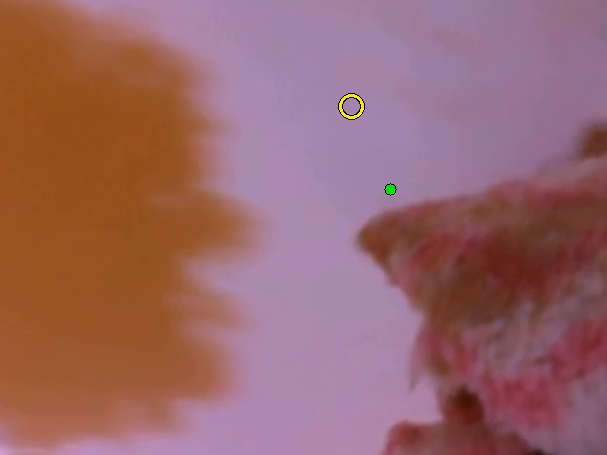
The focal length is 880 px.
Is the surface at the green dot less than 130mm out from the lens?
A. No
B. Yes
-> A.
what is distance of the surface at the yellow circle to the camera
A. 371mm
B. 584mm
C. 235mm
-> C.
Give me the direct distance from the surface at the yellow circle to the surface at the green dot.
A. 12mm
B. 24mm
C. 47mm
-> B.
